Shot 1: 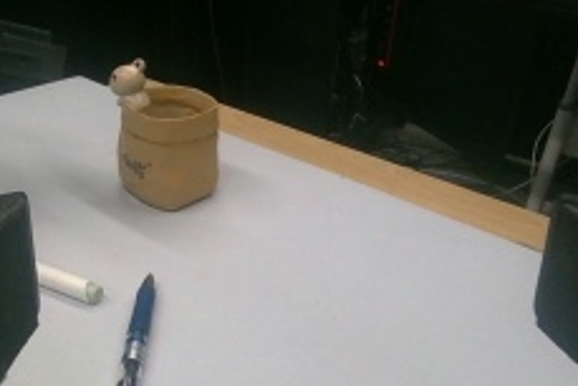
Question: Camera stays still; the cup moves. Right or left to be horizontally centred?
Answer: Right

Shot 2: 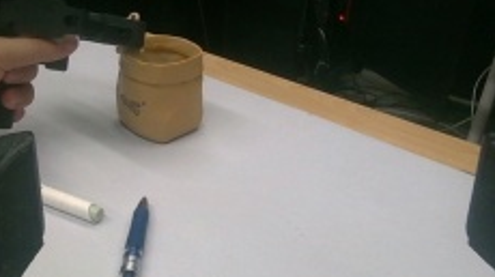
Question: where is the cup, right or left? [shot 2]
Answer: Left

